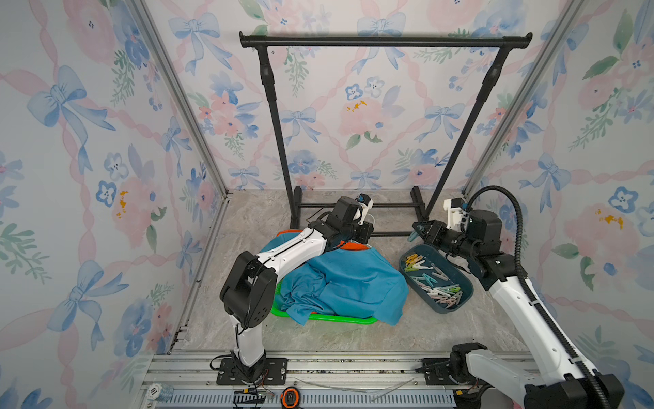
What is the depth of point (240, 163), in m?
1.144
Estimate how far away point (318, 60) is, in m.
0.840
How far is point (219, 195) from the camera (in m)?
1.252
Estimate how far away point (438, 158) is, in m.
1.130
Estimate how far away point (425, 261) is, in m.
0.992
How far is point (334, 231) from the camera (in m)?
0.661
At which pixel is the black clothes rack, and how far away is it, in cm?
(421, 214), 110.8 cm
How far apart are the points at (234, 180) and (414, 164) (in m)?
0.855
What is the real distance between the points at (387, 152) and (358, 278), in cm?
59.2
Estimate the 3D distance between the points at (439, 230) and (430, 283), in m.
0.352
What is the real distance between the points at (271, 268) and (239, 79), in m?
0.716
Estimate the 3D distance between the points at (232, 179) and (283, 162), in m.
0.485
